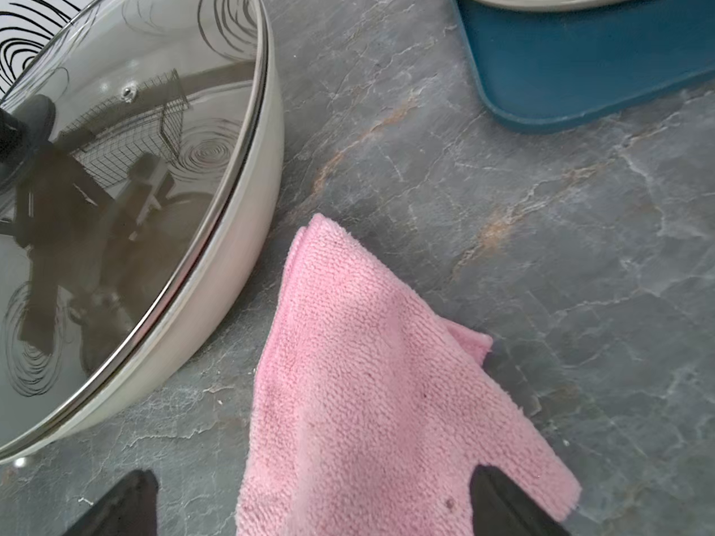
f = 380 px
Seen in this image, does the gripper lie right or left of the pink terry cloth at 379,419?
=> Left
Would advancing the gripper 2 cm along its pointing direction carry the fingertips beyond the point level with the pink terry cloth at 379,419?
=> No
